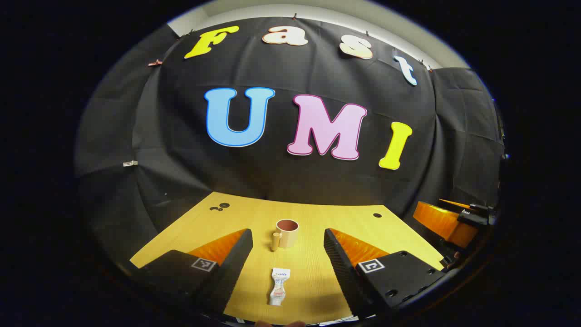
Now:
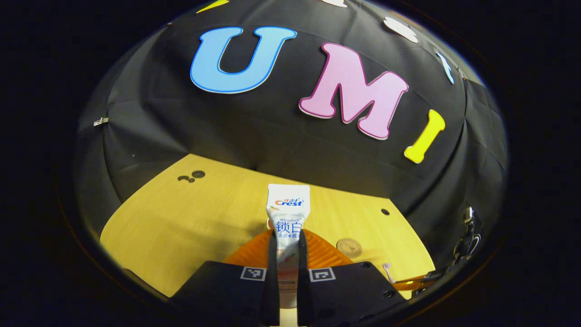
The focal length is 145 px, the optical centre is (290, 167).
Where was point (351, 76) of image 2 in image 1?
[318, 120]
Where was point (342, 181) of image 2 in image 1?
[333, 197]
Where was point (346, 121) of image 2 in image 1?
[321, 153]
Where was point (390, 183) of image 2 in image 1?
[377, 191]
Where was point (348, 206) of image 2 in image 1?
[342, 215]
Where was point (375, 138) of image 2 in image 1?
[348, 160]
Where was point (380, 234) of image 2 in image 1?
[372, 232]
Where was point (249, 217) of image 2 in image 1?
[266, 229]
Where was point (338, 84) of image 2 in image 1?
[311, 128]
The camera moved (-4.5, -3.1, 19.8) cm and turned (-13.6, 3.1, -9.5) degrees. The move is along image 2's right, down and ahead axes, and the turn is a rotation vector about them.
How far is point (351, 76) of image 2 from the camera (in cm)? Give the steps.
Match in image 1: (318, 120)
Lens distortion: too large to triangulate
Estimated depth ≈ 32.4 cm
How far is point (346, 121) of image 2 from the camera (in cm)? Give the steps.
Match in image 1: (321, 153)
Lens distortion: too large to triangulate
Estimated depth ≈ 41.6 cm
